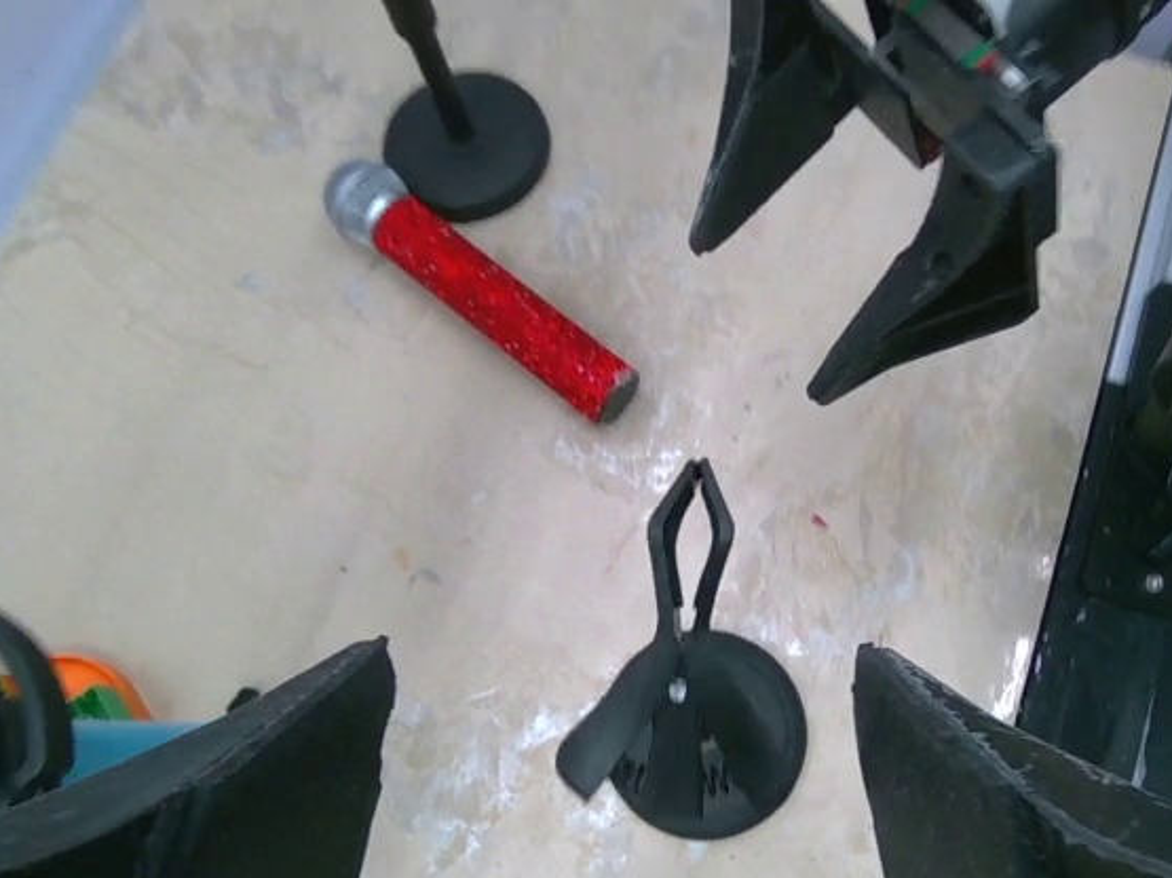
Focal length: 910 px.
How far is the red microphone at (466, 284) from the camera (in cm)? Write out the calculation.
Actual size ≈ 22.8 cm
Opposite edges: (332, 174), (622, 412)
Size in the image = √((622 − 332)² + (412 − 174)²) = 375 px
Depth = focal length × actual size ÷ size in the image = 910 × 22.8 ÷ 375 = 55.3 cm
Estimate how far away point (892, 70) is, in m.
0.287
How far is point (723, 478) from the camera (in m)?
0.529
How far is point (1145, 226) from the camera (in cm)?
56.0
